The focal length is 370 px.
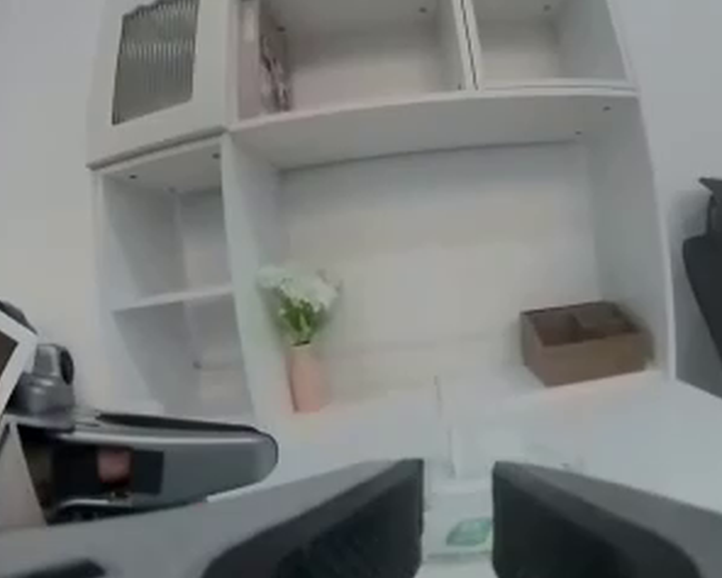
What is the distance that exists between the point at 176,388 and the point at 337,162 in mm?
588

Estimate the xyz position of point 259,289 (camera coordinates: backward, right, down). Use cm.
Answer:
(-65.0, -17.4, 0.0)

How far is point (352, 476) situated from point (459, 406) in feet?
1.715

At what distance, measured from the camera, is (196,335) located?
85.4 centimetres

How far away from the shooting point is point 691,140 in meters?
0.623

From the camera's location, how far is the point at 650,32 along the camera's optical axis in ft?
2.041

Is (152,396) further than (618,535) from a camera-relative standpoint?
Yes

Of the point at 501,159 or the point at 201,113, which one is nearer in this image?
the point at 201,113

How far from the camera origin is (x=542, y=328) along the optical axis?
0.653 m

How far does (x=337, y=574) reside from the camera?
0.235ft

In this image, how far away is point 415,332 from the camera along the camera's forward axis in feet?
2.549

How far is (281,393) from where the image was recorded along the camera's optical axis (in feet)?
2.215

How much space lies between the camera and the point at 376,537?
86mm

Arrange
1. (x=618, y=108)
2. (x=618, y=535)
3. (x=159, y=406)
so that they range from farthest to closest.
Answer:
(x=159, y=406) > (x=618, y=108) > (x=618, y=535)

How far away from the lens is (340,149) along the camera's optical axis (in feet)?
2.345

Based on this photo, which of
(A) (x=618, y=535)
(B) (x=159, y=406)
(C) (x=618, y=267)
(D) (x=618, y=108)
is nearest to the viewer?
(A) (x=618, y=535)

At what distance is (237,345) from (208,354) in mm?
80

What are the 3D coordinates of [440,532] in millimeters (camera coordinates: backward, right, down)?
(-252, 52, 190)

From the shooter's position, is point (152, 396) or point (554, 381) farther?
point (152, 396)

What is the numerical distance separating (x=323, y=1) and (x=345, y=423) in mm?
808

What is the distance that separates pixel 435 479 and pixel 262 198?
0.580 m

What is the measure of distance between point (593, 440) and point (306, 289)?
19.16 inches

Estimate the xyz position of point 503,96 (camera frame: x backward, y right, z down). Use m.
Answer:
(-0.499, 0.207, -0.303)
